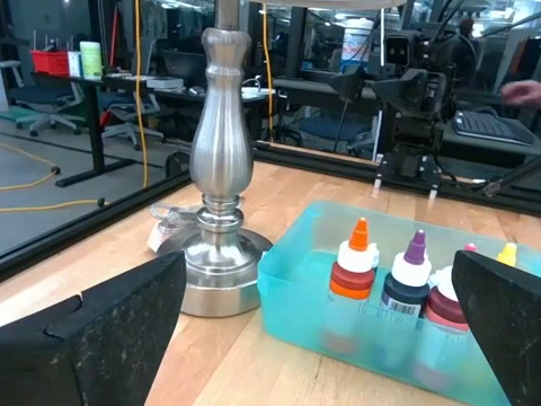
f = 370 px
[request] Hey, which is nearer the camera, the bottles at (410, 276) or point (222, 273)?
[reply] The bottles at (410, 276).
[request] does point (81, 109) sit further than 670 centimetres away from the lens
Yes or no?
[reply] No.
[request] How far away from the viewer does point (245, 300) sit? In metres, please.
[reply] 0.349 metres.
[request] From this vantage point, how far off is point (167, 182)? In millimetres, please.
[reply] 609 millimetres.
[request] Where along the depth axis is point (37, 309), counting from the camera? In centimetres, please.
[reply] 33.1 centimetres.
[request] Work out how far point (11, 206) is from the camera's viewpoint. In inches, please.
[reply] 86.1 inches.
